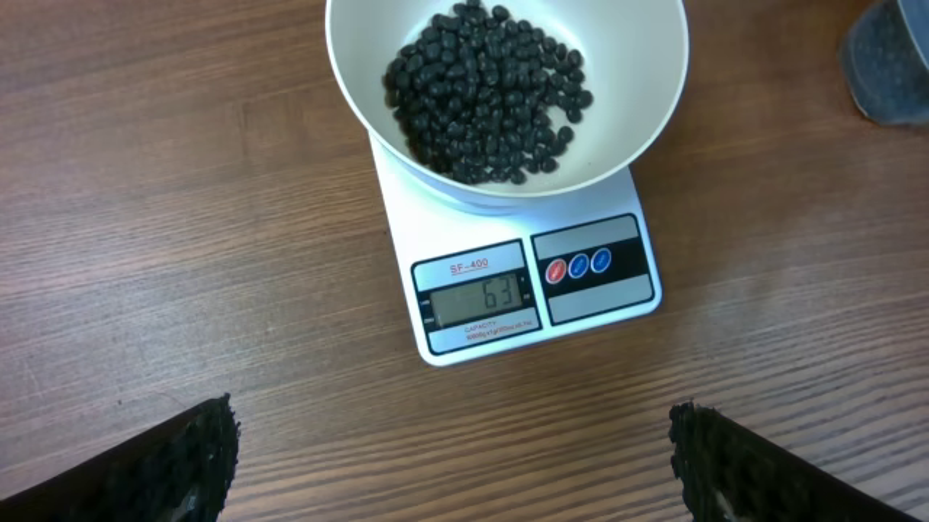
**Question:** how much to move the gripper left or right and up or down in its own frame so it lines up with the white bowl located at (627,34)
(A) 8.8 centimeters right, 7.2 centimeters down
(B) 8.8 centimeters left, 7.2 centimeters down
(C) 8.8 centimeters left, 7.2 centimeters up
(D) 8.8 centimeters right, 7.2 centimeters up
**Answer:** D

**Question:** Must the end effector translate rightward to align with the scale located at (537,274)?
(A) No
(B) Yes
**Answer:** B

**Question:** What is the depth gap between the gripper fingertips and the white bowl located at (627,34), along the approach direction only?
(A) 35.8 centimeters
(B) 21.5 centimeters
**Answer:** B

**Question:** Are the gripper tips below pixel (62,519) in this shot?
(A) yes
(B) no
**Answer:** B

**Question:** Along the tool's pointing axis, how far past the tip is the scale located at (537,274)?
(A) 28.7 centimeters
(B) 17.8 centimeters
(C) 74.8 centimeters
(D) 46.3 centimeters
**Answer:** B

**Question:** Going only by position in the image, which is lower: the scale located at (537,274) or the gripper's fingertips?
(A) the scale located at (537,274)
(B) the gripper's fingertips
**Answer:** B

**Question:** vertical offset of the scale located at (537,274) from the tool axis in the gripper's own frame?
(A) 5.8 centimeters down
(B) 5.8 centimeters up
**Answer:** A

